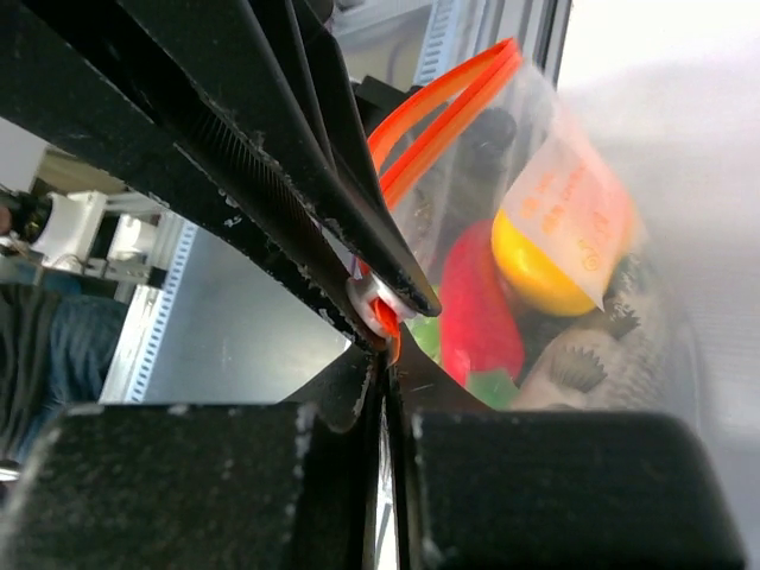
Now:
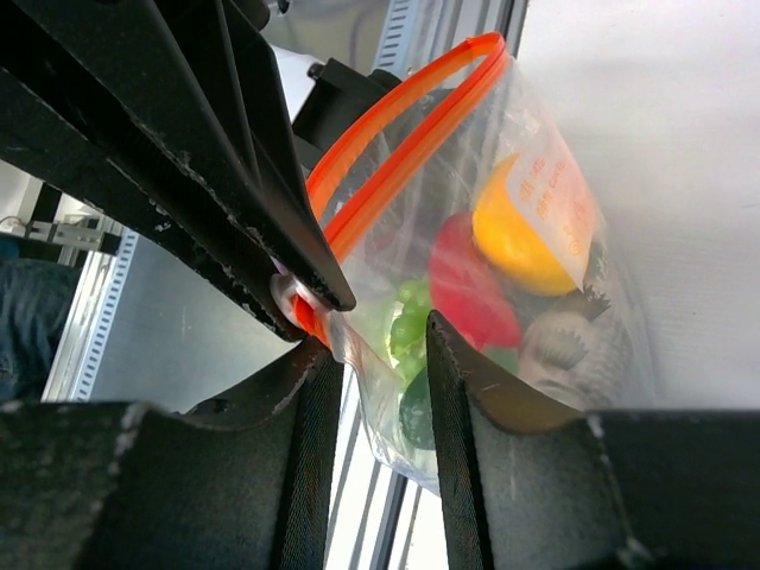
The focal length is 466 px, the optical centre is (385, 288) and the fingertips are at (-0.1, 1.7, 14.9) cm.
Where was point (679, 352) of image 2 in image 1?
[737, 374]
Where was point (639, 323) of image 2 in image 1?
[685, 343]
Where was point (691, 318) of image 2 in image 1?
[752, 338]
